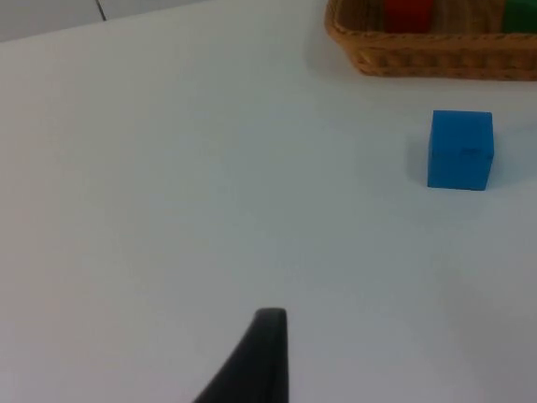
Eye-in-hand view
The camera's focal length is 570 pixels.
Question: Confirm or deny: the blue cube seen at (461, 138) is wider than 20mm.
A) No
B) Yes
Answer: B) Yes

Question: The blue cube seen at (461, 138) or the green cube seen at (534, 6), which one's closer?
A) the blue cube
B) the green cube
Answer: A) the blue cube

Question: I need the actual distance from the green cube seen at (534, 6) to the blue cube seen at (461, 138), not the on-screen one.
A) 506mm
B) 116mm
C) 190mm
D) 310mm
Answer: C) 190mm

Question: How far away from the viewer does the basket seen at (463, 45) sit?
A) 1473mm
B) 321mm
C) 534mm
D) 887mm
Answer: C) 534mm

